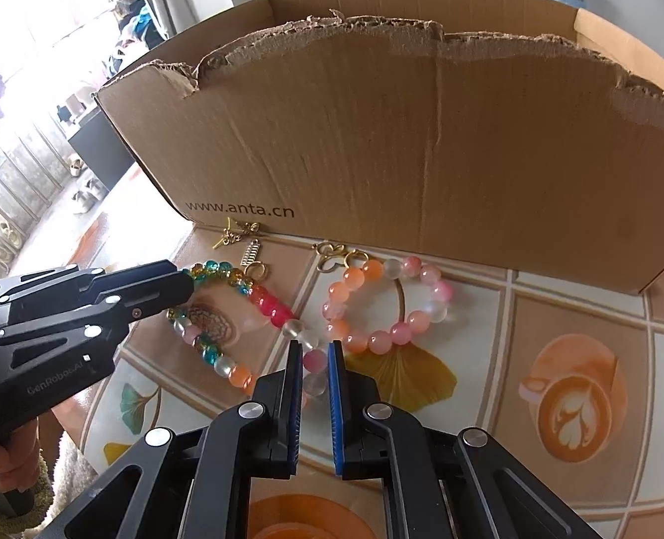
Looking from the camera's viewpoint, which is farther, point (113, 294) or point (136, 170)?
point (136, 170)

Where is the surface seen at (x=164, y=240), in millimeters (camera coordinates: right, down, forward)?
(-114, -21, 187)

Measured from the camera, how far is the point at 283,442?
68 millimetres

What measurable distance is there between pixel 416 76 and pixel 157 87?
3.91 inches

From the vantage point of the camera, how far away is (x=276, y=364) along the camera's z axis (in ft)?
0.419

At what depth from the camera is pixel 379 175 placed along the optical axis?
11.0 centimetres

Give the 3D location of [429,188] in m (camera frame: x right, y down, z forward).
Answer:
(0.036, -0.030, 0.107)

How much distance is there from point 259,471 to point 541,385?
111 mm

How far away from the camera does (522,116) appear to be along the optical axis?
6.8cm

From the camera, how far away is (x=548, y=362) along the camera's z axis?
0.338 feet

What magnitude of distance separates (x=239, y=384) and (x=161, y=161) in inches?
4.78

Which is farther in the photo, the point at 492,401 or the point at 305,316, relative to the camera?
the point at 305,316

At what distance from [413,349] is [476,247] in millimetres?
53

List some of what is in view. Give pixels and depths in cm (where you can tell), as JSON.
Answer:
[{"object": "multicoloured bead bracelet", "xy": [271, 304]}, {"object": "torn cardboard box", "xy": [410, 150], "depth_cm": 9.5}]

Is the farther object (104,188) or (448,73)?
(104,188)

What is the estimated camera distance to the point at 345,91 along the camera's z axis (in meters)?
0.083

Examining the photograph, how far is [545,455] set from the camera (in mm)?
83

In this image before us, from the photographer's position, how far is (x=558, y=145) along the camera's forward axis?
70mm
